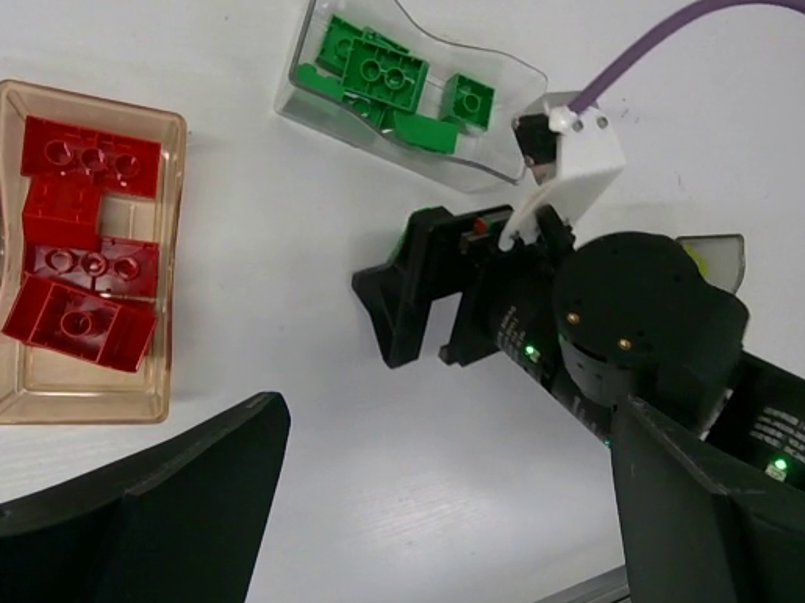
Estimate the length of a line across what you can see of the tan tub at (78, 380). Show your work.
Actual size ≈ 16.0 cm
Edge pixels: (73, 424), (92, 96)
Apparent size = √((92 − 73)² + (424 − 96)²) = 329 px
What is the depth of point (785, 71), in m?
0.622
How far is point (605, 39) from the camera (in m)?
0.514
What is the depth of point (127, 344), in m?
0.310
